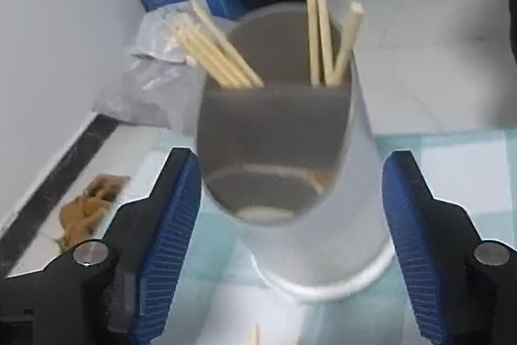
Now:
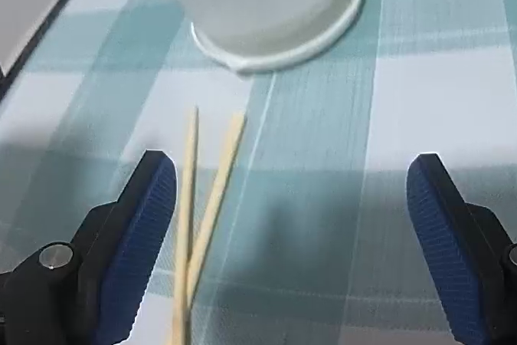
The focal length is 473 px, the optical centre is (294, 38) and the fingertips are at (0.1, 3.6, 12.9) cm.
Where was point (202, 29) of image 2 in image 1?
[263, 264]
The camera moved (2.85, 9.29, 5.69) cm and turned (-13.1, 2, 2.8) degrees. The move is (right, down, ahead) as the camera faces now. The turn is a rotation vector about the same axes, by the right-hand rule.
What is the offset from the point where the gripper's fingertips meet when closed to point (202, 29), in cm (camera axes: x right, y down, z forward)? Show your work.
Match in image 1: (263, 264)
Lens distortion: too large to triangulate
Depth by eye ≈ 28.0 cm
Right of the camera = (x − centre x) × depth / focal length = (202 − 294) × 28.0 / 473 = -5.4 cm
Down from the camera = (y − centre y) × depth / focal length = (29 − 38) × 28.0 / 473 = -0.5 cm
From the fingertips = (right, down, depth) − fingertips = (-5.4, -0.5, 28.0) − (0.1, 3.6, 12.9) = (-5.5, -4.1, 15.1) cm
Would the fingertips close on that exact spot? no
